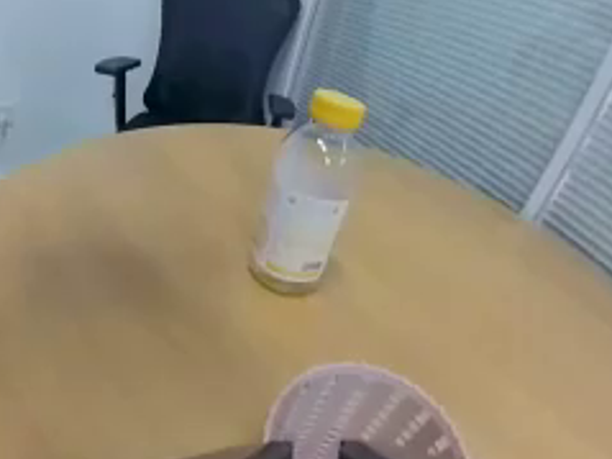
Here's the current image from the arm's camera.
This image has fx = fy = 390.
The true width of the bottle at [316, 165] is 2.5 inches.
The true length of the bottle at [316, 165], not its pixel size, is 6.9 inches.
The depth of the bottle at [316, 165] is 11.4 inches.
